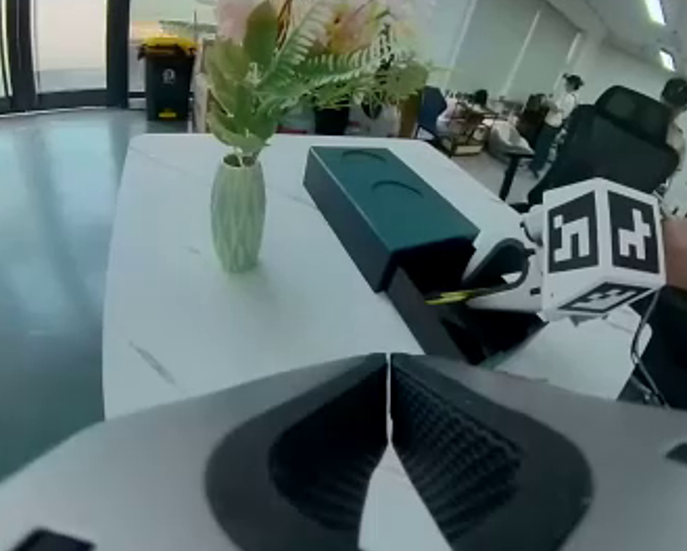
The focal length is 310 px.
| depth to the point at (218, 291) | 33.1 cm |
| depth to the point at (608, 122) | 95.6 cm |
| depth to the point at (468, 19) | 259.7 cm |
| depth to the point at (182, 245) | 36.1 cm |
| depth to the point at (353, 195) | 38.7 cm |
